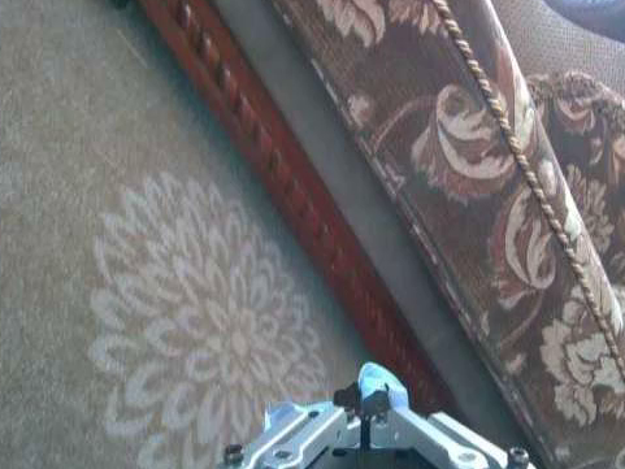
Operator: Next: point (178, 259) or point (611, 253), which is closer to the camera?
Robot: point (178, 259)
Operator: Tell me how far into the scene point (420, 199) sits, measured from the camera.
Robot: 58.9 centimetres
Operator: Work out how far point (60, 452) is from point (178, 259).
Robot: 25.3 centimetres
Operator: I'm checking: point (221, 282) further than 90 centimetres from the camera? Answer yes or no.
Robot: no
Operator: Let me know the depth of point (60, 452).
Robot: 38.7 centimetres
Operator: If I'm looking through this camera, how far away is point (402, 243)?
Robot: 71.1 centimetres
